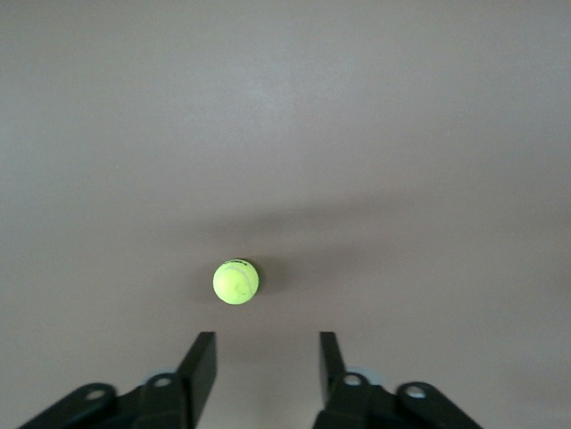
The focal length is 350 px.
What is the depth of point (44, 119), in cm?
48.6
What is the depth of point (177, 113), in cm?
48.8
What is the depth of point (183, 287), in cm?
54.6
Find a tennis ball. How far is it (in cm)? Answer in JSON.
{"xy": [236, 279], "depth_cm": 47.8}
